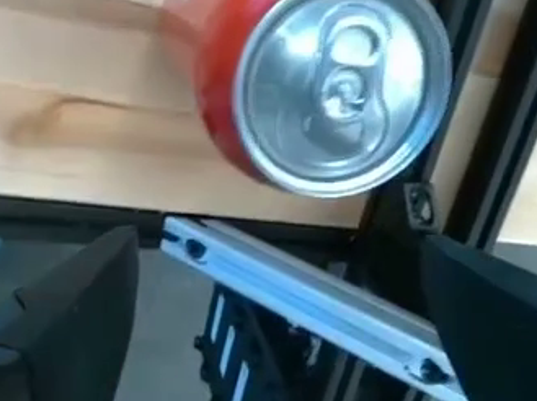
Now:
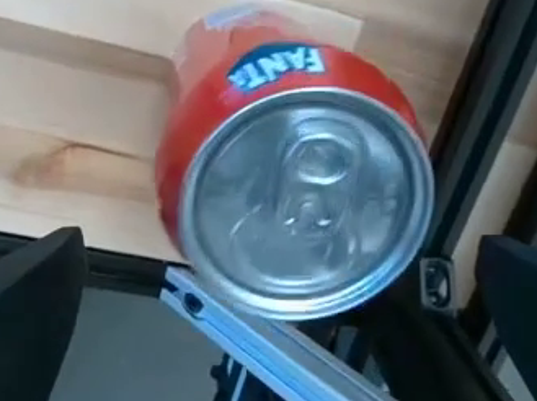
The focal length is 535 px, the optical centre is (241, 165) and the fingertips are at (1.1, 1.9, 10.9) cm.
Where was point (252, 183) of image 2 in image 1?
[294, 72]
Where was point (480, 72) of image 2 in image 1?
[445, 7]
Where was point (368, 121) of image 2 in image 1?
[391, 6]
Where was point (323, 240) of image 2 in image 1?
[357, 122]
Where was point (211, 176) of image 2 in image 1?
[253, 67]
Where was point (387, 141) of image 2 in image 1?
[408, 24]
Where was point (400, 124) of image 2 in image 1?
[420, 5]
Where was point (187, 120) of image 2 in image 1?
[224, 20]
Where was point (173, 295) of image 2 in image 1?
[174, 245]
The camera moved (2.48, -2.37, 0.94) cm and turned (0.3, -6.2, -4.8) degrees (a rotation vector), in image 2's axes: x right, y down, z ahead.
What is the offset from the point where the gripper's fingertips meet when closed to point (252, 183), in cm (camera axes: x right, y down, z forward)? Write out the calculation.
In image 1: (294, 72)
Lens distortion: small
Corrected for the turn = (294, 72) rotated by (-0.3, 6.2, 4.8) degrees = (361, 81)
Disparity in x = 361 - 252 = 109 px
Pixels from centre = 361 - 241 = 120 px
Depth = (focal length × move right - pixels from centre × move ahead) / disparity = (535 × 2.48 - 120 × 0.94) / 109 = (1326.8 - 112.8) / 109 = 1214 / 109 = 11.1 cm
Right of the camera = (x - centre x) × depth / focal length = (252 - 241) × 11.1 / 535 = 0.2 cm
Down from the camera = (y - centre y) × depth / focal length = (183 - 165) × 11.1 / 535 = 0.4 cm
From the fingertips = (right, down, depth) - fingertips = (0.2, 0.4, 11.1) - (1.1, 1.9, 10.9) = (-0.9, -1.5, 0.2) cm
Between the fingers? maybe
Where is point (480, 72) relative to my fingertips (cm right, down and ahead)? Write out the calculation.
In image 1: (445, 7)
Lens distortion: small
Corrected for the turn = (445, 7) rotated by (-0.3, 6.2, 4.8) degrees = (527, 23)
Disparity in y = 23 - 72 = -49 px
Pixels from centre = 23 - 165 = -142 px
Depth = (focal length × move down - pixels from centre × move ahead) / disparity = (535 × (-2.37) - (-142) × 0.94) / (-49) = (-1267.95 - (-133.48)) / (-49) = -1134.47 / (-49) = 23.2 cm
Right of the camera = (x - centre x) × depth / focal length = (480 - 241) × 23.2 / 535 = 10.4 cm
Down from the camera = (y - centre y) × depth / focal length = (72 - 165) × 23.2 / 535 = -4.0 cm
From the fingertips = (right, down, depth) - fingertips = (10.4, -4.0, 23.2) - (1.1, 1.9, 10.9) = (9.3, -5.9, 12.3) cm
Between the fingers? no
